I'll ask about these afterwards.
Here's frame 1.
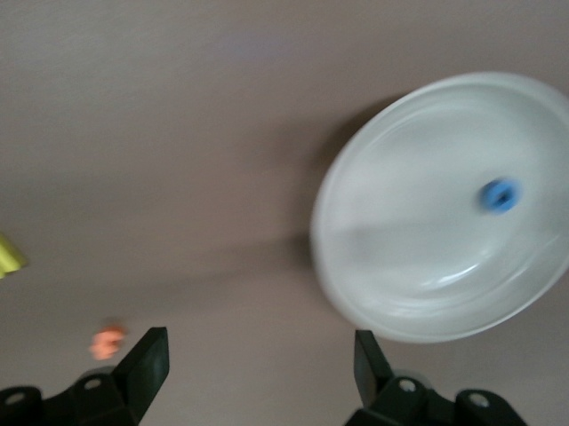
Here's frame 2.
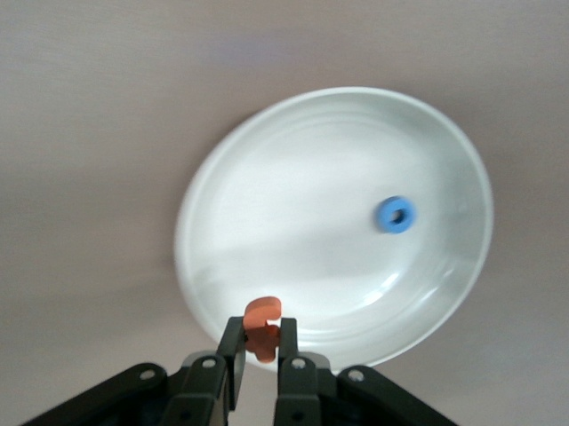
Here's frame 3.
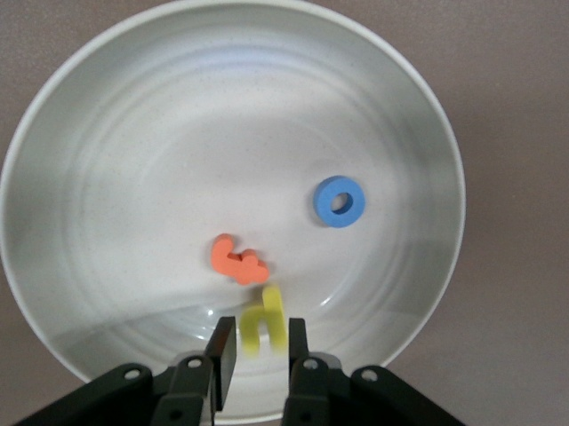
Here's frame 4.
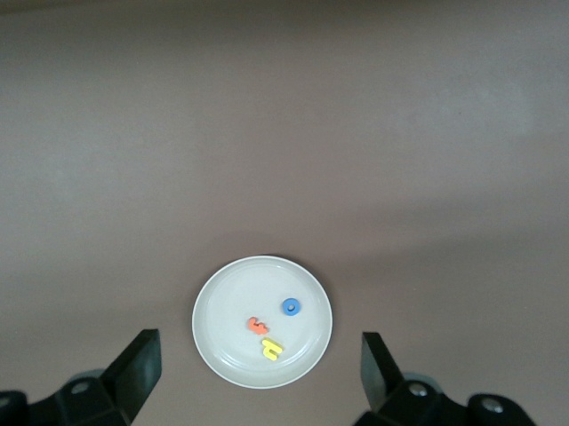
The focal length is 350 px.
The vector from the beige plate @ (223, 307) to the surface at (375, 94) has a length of 37.4 cm.
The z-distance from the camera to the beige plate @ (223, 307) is 50.1 cm.
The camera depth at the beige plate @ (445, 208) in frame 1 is 25.8 cm.
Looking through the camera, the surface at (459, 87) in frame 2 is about 21.1 cm away.
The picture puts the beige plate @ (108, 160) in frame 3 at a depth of 14.4 cm.
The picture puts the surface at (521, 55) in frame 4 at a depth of 48.2 cm.
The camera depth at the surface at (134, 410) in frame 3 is 10.3 cm.
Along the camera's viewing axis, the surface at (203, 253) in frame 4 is 49.6 cm out.
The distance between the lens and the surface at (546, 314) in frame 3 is 22.8 cm.
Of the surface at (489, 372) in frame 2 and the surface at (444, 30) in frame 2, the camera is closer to the surface at (444, 30) in frame 2.
